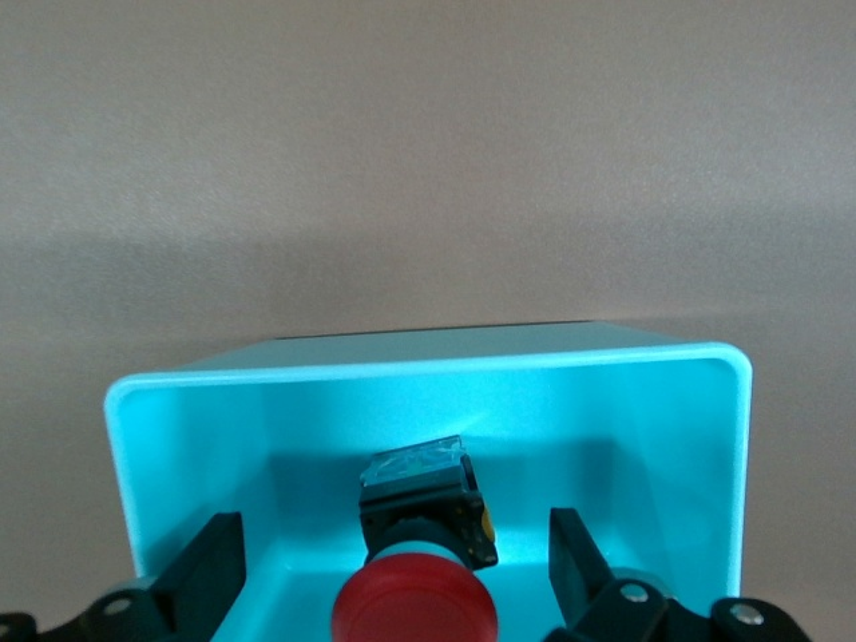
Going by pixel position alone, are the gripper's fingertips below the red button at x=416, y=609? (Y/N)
N.
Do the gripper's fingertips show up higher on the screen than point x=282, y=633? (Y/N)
Y.
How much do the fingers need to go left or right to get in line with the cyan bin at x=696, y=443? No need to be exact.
Right by 8 centimetres.
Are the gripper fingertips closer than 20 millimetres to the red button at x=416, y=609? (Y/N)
N.
